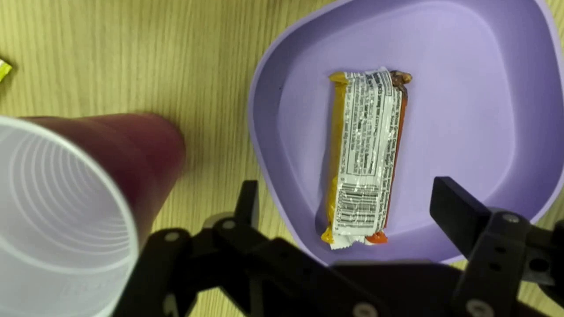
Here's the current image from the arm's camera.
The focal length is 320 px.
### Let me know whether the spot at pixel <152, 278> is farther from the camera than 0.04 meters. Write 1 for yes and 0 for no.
1

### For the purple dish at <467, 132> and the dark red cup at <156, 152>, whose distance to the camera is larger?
The purple dish

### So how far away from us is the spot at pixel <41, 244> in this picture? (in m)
0.163 meters

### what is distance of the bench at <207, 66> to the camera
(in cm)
21.5 centimeters

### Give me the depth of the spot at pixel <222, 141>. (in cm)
23.0 centimeters

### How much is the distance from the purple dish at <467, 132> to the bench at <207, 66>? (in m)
0.184 meters

